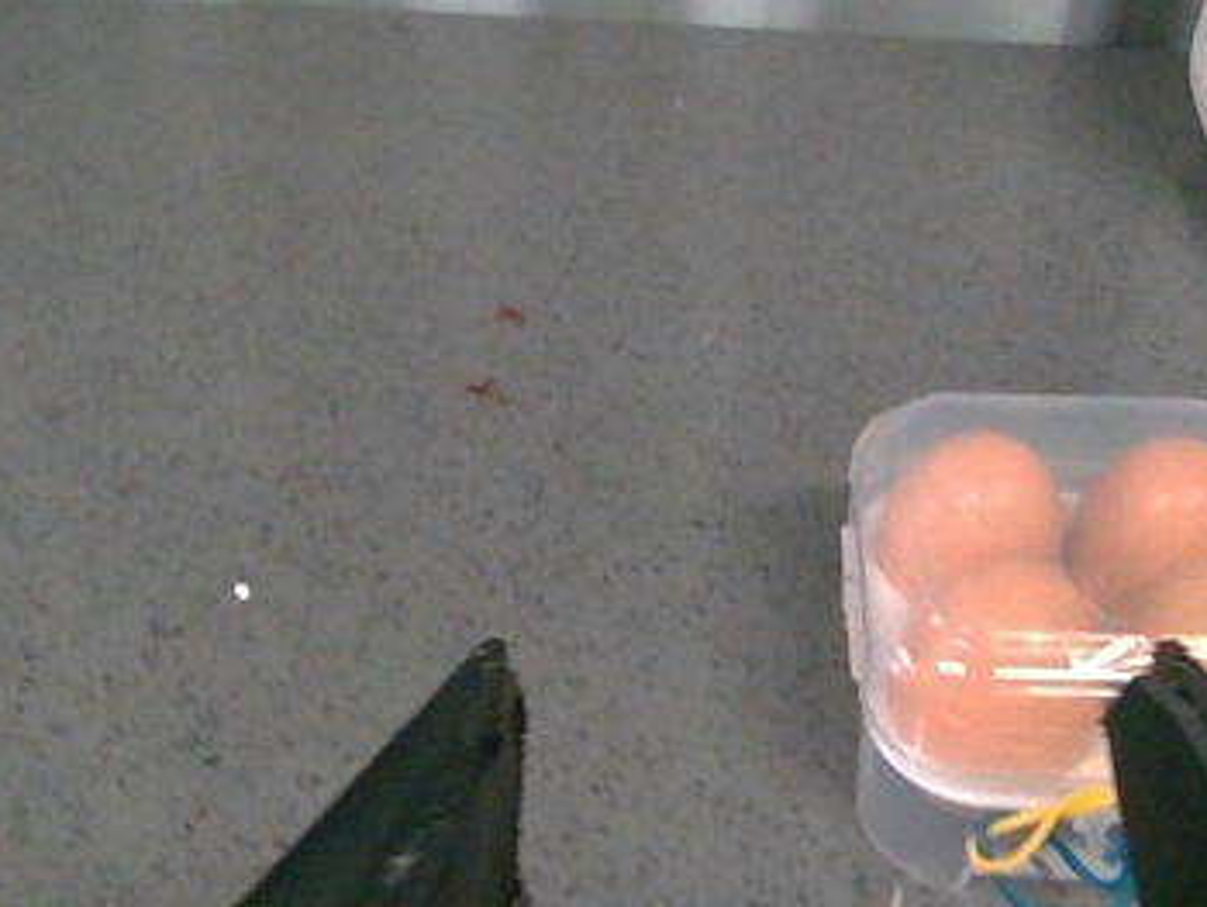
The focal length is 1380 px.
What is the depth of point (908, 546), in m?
0.29
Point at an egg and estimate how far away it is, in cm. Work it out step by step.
Pixel: (974, 501)
Edges: (877, 535), (1056, 483)
Span in the image = √((1056 − 877)² + (535 − 483)²) = 186 px
True span ≈ 4.2 cm
Depth = focal length × true span / span in the image = 1380 × 4.2 / 186 = 31.2 cm
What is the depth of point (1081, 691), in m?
0.26
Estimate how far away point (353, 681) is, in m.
0.32
